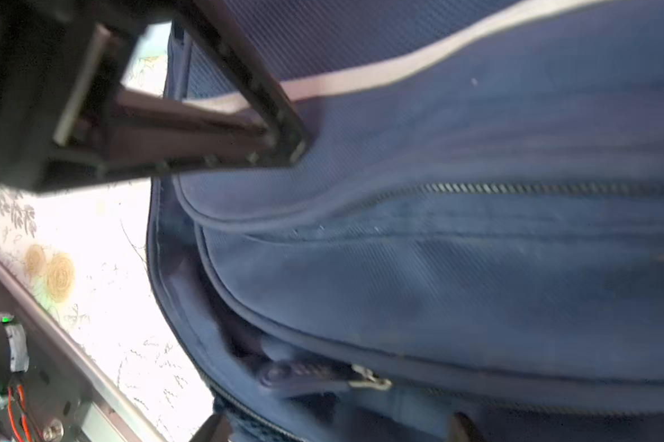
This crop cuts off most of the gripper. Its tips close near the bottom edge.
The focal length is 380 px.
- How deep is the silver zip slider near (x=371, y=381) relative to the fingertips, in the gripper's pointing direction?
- 3.3 cm.
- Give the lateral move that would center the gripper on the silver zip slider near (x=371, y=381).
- 1.3 cm right.
